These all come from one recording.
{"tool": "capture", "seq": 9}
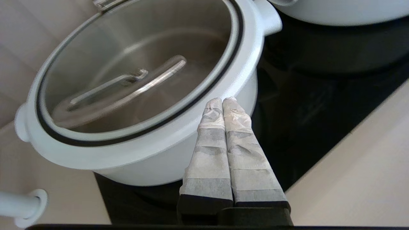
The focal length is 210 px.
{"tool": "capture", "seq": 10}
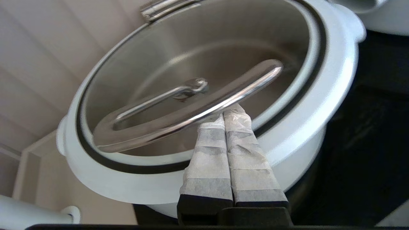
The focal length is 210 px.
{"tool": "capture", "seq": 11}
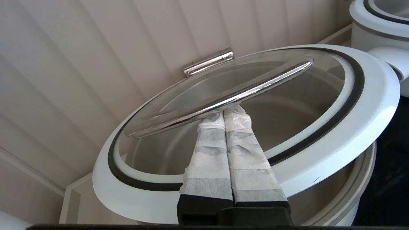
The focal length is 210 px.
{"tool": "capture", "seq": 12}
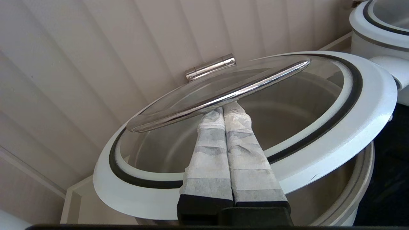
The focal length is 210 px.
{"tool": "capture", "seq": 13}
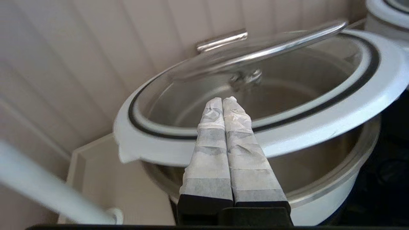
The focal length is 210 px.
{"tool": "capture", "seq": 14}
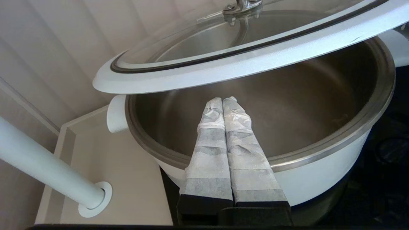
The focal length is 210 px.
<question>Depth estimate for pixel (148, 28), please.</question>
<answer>The distance between the lens and pixel (148, 28) is 43.1 cm.</answer>
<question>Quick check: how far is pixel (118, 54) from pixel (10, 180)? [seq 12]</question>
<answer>Taking depth into account, pixel (118, 54) and pixel (10, 180) are 33.6 cm apart.</answer>
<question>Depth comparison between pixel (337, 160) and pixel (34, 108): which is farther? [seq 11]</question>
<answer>Of pixel (337, 160) and pixel (34, 108), the more remote from the camera is pixel (34, 108).</answer>
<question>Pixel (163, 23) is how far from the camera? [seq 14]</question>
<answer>Pixel (163, 23) sits 43.3 cm from the camera.</answer>
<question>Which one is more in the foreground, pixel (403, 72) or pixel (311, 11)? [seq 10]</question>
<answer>Of pixel (403, 72) and pixel (311, 11), the shallower in depth is pixel (311, 11).</answer>
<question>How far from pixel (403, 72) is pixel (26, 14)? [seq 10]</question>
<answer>Straight-line distance, pixel (26, 14) to pixel (403, 72): 58.6 cm.</answer>
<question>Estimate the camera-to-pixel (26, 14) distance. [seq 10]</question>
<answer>The z-distance from the camera to pixel (26, 14) is 33.8 cm.</answer>
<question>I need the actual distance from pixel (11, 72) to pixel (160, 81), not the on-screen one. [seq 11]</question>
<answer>The vector from pixel (11, 72) to pixel (160, 81) has a length of 26.1 cm.</answer>
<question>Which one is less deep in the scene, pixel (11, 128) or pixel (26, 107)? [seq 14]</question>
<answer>Depth-wise, of pixel (11, 128) and pixel (26, 107), the nearer is pixel (11, 128).</answer>
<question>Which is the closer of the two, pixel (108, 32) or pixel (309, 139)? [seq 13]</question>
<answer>For pixel (108, 32) versus pixel (309, 139), closer to the camera is pixel (309, 139).</answer>
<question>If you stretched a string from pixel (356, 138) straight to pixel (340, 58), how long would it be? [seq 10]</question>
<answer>The Euclidean distance from pixel (356, 138) to pixel (340, 58) measures 13.4 cm.</answer>
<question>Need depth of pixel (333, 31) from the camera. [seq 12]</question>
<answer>The estimated depth of pixel (333, 31) from the camera is 55.3 cm.</answer>
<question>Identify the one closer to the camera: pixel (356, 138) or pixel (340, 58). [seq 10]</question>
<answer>Between pixel (340, 58) and pixel (356, 138), the nearer to the camera turns out to be pixel (340, 58).</answer>
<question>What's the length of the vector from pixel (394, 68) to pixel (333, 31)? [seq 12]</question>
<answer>A straight line from pixel (394, 68) to pixel (333, 31) would be 29.4 cm long.</answer>
